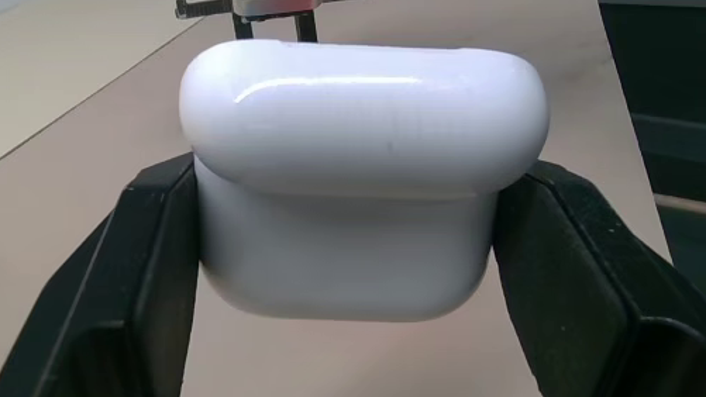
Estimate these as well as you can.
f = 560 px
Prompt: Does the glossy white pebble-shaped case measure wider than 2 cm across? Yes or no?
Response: Yes.

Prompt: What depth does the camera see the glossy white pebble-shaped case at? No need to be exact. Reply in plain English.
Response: Approximately 7 cm.

